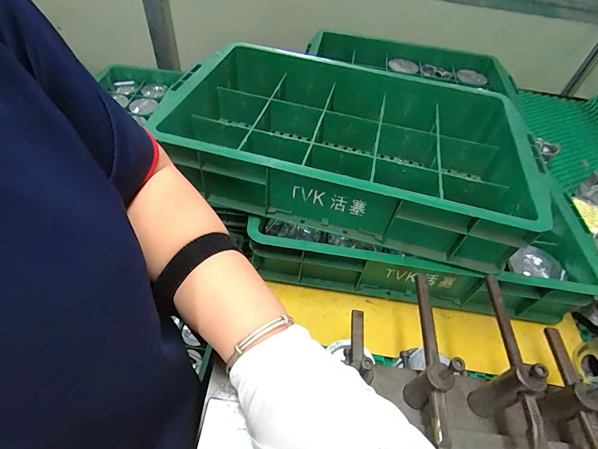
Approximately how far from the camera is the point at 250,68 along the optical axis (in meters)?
0.680

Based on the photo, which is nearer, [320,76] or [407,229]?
[407,229]

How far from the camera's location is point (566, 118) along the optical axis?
39.87 inches

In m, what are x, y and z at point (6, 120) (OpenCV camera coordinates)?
(-0.133, -0.047, 0.154)

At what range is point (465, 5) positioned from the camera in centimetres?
102.9

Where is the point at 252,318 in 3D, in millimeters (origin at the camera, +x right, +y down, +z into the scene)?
(-35, 70, 255)

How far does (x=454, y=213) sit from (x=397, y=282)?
168 mm

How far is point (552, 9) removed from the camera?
107.9 centimetres

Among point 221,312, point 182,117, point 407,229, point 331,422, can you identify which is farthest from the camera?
point 182,117

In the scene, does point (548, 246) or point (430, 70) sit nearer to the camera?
point (548, 246)

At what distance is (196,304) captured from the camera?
0.846 ft

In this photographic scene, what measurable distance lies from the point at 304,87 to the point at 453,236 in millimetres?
393

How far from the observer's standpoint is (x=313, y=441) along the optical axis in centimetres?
20.6

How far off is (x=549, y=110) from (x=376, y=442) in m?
1.185

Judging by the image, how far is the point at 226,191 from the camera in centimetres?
48.4

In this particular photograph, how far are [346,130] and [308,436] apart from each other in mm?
484

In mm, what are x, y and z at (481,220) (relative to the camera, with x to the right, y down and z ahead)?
(207, -5, 383)

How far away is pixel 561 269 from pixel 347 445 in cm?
48.6

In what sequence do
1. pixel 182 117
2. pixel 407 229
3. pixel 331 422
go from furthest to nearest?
1. pixel 182 117
2. pixel 407 229
3. pixel 331 422

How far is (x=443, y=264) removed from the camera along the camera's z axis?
450 millimetres

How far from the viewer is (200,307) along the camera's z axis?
25.7 cm

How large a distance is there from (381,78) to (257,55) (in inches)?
9.41

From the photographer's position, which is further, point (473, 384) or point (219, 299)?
point (473, 384)
